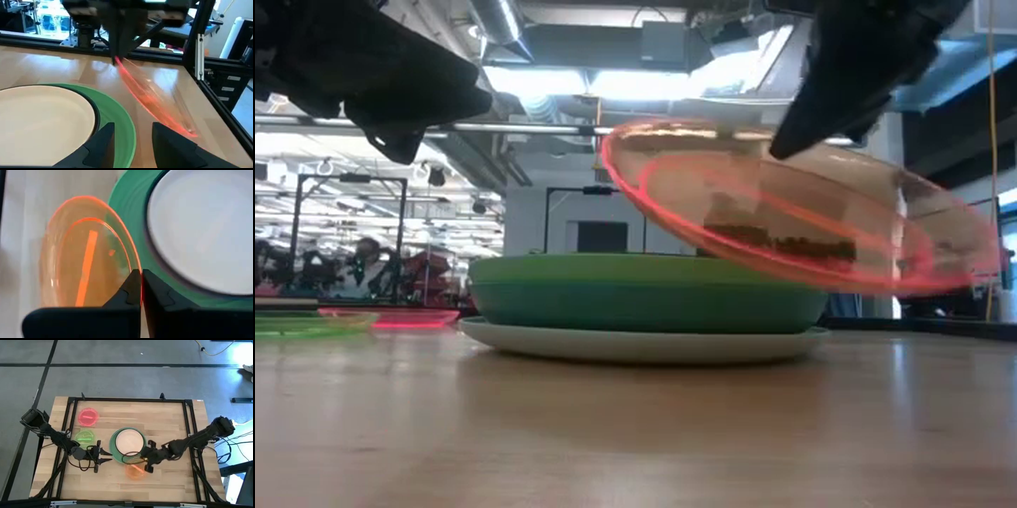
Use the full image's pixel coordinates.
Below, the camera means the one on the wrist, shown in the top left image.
Measure how far the peach-white plate located at 18,129 sits above or below the gripper's centerline in the wrist view. I need it in mm. No need to be exact. Target offset 83 mm down.
From the tips of the fingers, how far forward along the approach axis is the green plate located at 124,132 (mm)? No need to be exact. 139 mm from the fingertips.
My fingers vs the peach-white plate located at 18,129: how far apart, left to right (mm)? No need to be exact. My estimate is 157 mm to the left.
From the wrist camera's point of view, how high or low is the green plate located at 124,132 relative to the gripper's aim (mm)? No need to be exact. Estimate: 85 mm down.
Tell me how much farther the gripper must advance to line up with the peach-white plate located at 18,129. I need it in mm. No need to be exact. 143 mm or so.
